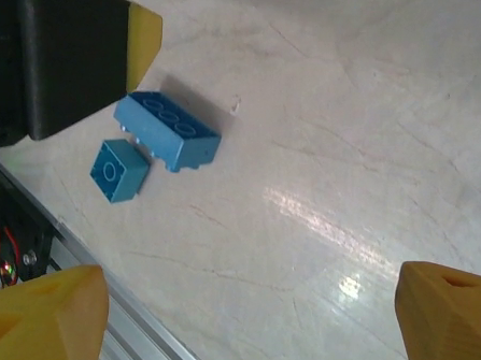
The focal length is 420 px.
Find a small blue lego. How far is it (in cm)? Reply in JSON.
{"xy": [119, 171], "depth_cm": 28.6}
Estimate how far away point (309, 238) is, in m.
0.221
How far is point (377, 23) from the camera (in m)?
0.196
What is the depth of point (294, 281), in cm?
22.8
